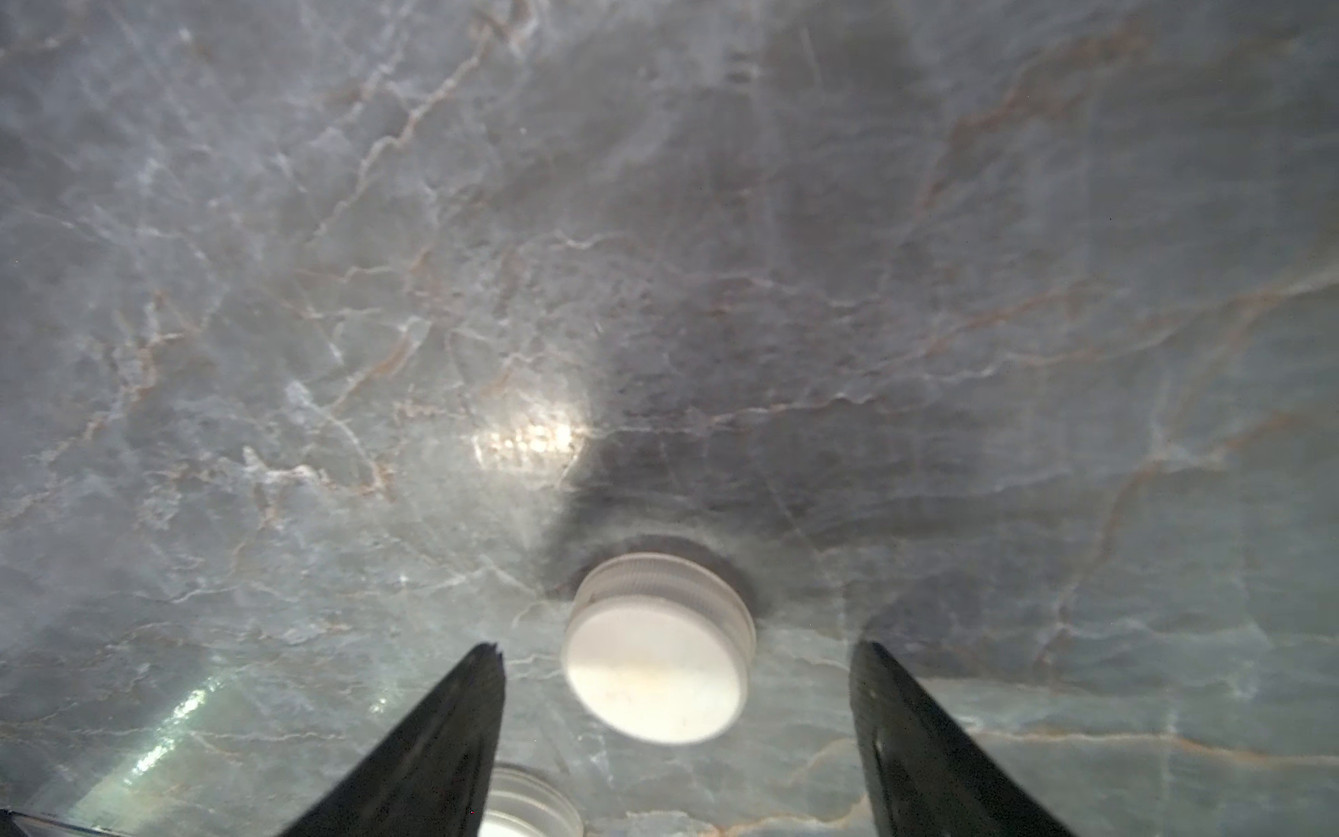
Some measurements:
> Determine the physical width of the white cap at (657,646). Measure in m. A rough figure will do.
0.04 meters.
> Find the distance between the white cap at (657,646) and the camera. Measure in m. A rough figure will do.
0.09 meters.
